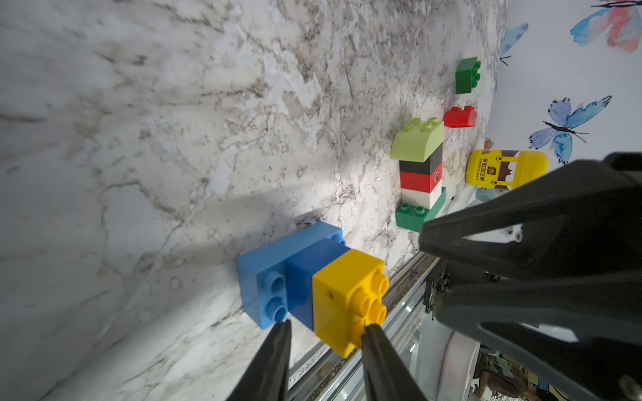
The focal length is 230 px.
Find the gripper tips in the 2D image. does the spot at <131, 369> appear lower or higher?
Lower.
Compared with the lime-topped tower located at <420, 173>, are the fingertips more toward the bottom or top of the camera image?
Bottom.
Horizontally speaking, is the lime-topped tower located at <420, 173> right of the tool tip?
Yes.
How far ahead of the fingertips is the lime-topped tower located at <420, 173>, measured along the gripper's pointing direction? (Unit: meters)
Roughly 0.150 meters.
